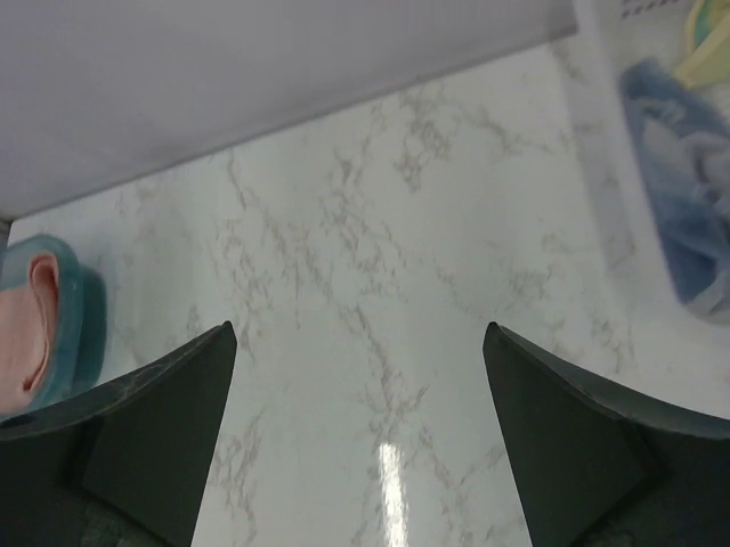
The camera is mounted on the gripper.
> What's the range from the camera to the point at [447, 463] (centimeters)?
40.0 cm
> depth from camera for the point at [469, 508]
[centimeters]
38.3 cm
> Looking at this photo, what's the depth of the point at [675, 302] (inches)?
11.0 in
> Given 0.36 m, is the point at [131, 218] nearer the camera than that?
nope
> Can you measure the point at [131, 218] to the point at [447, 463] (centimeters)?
55.8 cm
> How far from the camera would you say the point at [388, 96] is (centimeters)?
53.9 cm
